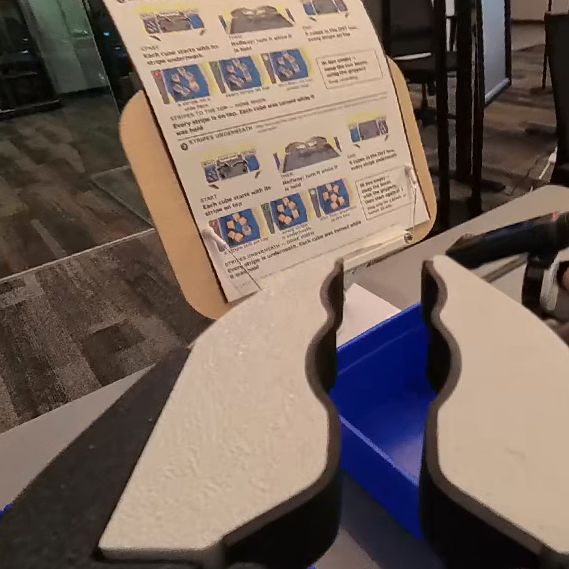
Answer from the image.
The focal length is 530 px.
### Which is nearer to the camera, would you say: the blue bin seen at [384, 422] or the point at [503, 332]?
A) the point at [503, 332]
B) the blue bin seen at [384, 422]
A

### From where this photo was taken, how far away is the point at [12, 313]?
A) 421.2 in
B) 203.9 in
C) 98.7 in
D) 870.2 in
C

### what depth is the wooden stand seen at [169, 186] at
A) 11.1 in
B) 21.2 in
B

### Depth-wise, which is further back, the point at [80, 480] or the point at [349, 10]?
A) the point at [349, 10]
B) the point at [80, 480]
A

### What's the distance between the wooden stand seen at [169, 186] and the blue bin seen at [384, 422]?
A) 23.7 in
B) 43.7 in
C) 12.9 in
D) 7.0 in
C

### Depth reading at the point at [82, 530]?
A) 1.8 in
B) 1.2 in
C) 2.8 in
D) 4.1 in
C

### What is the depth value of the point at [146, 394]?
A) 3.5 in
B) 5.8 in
A

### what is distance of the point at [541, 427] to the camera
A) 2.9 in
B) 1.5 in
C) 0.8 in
A

